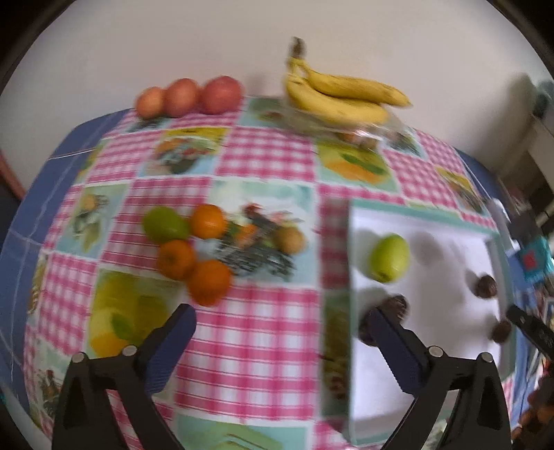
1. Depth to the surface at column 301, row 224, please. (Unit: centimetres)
22.0cm.
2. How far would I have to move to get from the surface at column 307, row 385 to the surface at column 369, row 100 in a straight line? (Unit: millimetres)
379mm.
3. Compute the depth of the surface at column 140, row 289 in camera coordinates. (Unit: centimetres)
17.4cm.
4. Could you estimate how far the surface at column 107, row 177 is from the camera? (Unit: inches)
9.2in.
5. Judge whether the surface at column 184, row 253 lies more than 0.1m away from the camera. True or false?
True.
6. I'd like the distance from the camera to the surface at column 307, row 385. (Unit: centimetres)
15.1cm.
